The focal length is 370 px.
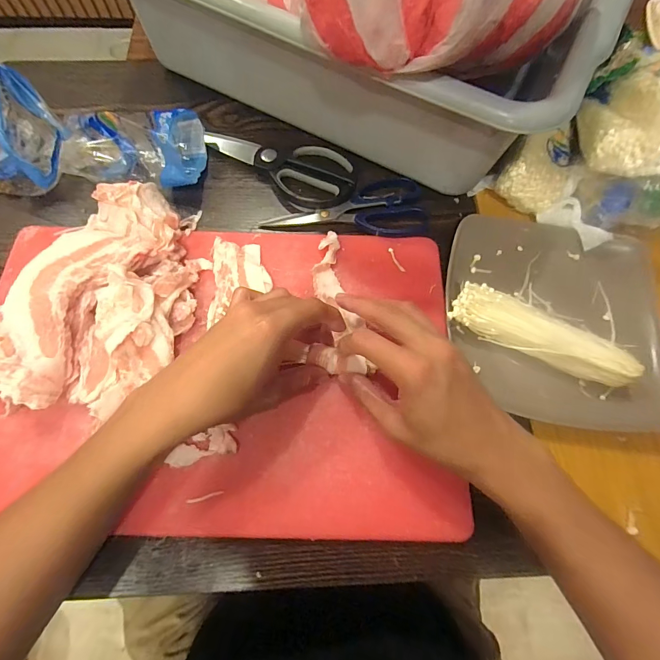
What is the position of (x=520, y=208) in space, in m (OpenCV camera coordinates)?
(0.205, -0.135, 0.401)

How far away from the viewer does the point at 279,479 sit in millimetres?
302

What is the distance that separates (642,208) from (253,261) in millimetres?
382

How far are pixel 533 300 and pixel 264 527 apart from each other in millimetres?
319

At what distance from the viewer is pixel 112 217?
12.96 inches

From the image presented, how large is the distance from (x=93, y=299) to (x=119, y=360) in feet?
0.196

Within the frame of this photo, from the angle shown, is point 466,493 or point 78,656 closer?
point 466,493

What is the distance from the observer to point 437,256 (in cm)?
38.0

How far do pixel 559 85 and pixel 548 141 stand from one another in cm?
12.6

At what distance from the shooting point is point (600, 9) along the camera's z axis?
1.002 feet

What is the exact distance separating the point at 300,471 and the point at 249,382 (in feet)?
0.329

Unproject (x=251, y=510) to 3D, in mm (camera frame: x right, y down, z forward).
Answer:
(-62, 138, 292)

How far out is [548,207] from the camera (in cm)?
39.4

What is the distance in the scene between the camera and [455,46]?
0.763ft

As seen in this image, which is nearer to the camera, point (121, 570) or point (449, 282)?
point (121, 570)

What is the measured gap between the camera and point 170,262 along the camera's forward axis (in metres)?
0.340

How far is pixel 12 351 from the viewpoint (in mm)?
286

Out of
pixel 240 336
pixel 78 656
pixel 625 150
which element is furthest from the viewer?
pixel 78 656

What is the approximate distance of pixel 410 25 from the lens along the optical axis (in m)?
0.224

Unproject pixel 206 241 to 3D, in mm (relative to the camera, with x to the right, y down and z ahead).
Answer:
(-129, -93, 365)

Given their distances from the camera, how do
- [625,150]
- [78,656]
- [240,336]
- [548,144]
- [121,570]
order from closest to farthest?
1. [240,336]
2. [121,570]
3. [625,150]
4. [548,144]
5. [78,656]

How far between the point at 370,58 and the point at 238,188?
0.672 ft
